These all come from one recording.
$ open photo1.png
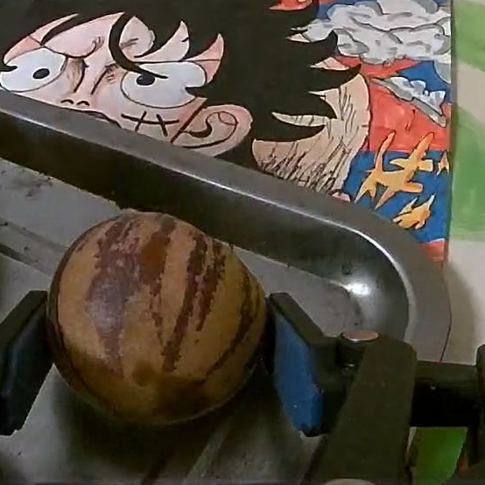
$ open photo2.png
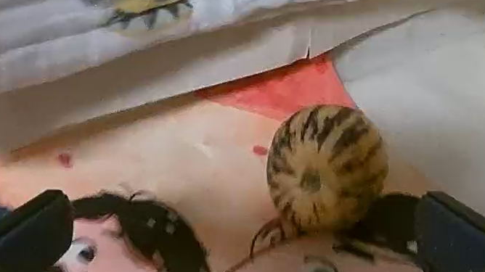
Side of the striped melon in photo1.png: left.
